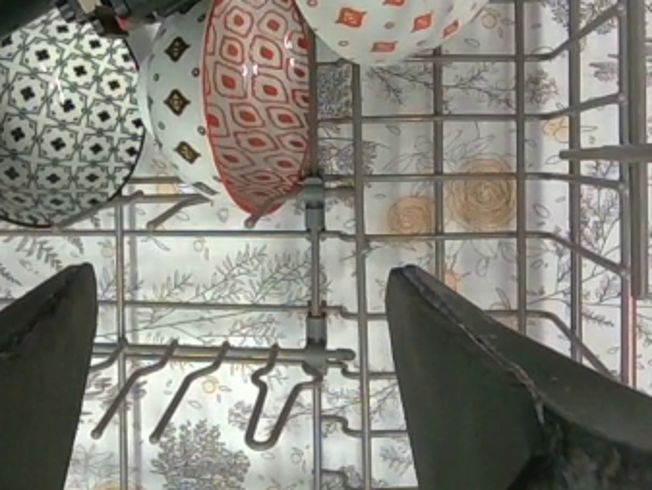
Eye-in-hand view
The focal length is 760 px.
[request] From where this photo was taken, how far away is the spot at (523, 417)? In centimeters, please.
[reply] 8 centimeters.
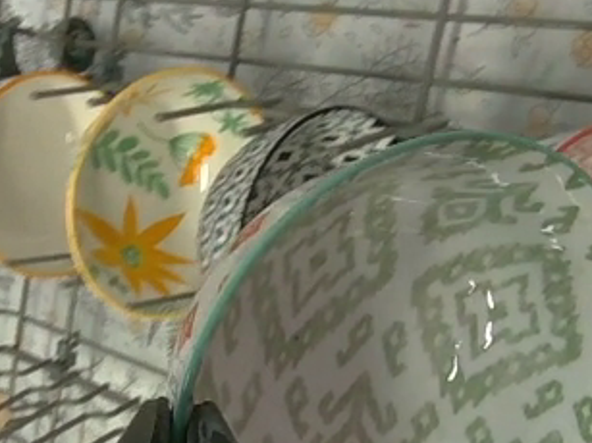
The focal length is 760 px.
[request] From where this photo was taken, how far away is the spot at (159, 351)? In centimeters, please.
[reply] 48 centimeters.
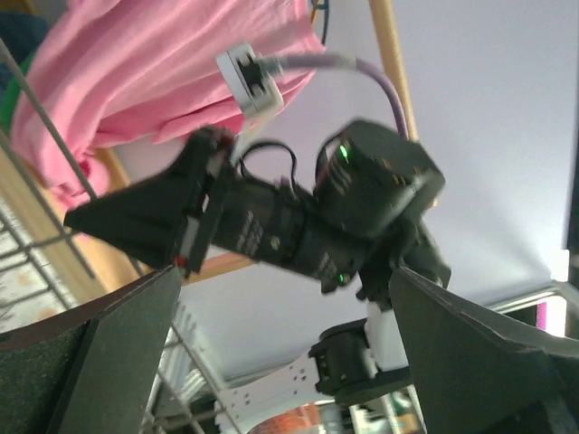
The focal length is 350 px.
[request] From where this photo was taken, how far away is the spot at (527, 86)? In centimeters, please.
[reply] 67 centimeters.
